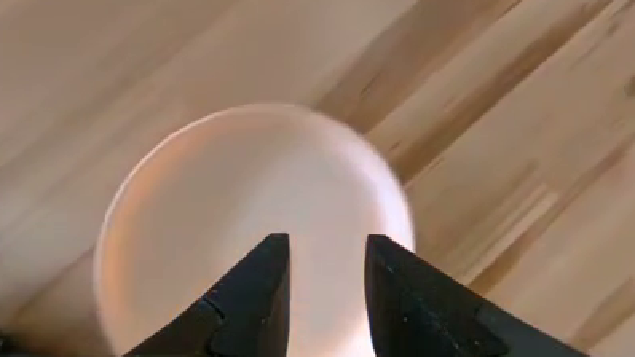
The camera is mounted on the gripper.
**distance gripper fingertips→the peach plate at (x=236, y=222)? Tell me briefly.**
About 20.4 cm.

